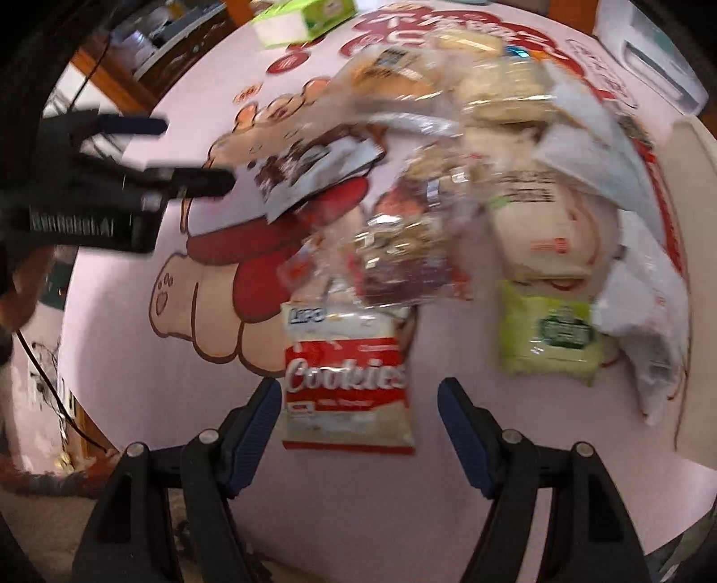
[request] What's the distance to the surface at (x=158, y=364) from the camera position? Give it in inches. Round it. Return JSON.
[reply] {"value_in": 7}
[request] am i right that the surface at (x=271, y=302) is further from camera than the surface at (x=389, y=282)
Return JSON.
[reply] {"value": true}
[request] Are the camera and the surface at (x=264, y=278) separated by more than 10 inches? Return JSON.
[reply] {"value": false}
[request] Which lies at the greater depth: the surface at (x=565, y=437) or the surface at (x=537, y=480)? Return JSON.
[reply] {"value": "surface at (x=565, y=437)"}
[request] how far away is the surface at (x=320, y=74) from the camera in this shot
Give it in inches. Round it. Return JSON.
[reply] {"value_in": 8}
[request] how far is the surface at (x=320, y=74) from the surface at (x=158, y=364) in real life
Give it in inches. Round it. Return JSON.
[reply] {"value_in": 12}
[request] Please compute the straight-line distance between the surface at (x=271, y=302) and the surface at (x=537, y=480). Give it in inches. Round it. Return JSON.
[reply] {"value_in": 6}
